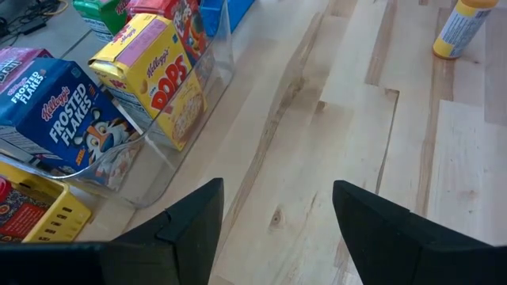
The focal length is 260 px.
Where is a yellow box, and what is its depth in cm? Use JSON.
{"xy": [141, 67], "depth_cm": 21.1}
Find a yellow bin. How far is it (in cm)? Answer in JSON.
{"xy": [60, 224], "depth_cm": 23.7}
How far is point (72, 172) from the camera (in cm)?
23.1
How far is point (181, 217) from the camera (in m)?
0.07
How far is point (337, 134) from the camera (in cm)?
28.9
